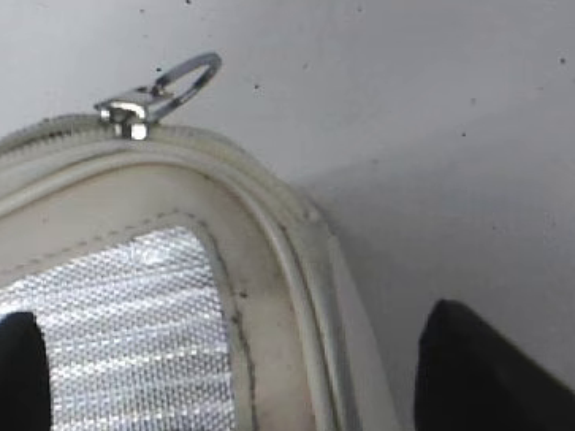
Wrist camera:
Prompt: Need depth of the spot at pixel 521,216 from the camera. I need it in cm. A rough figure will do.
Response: approx. 26 centimetres

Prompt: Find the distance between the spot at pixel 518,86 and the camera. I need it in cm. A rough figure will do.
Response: approx. 27 centimetres

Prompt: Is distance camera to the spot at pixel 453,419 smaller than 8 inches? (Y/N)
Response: Y

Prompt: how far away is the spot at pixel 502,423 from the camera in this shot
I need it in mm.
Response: approx. 90 millimetres

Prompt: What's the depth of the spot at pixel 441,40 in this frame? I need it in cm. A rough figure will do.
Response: approx. 27 centimetres

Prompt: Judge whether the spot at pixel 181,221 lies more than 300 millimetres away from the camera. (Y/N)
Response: N

